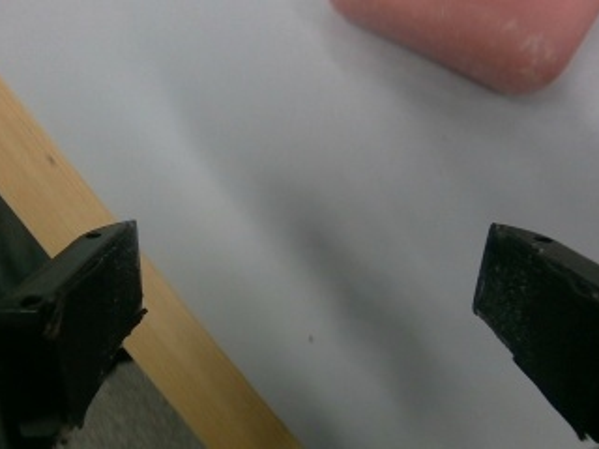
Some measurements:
<question>Would the soap at (470, 36) be more than 9 inches from the camera in this shot?</question>
<answer>Nope</answer>
<question>How much distance separates the camera from the point at (255, 369)? No need to be exact. Spell it out.</question>
<answer>Seven inches</answer>
<question>Range to the point at (390, 64)? No need to be exact. Spell it out.</question>
<answer>Six inches</answer>
<question>Has the point at (298, 49) got more than 10 inches of space between it and the camera?</question>
<answer>Nope</answer>
<question>Seen from the camera, which is farther off, the point at (167, 382) or the point at (422, 38)?</question>
<answer>The point at (167, 382)</answer>
<question>Now determine: the point at (560, 302) or the point at (425, 384), which is farther from the camera?</question>
<answer>The point at (425, 384)</answer>
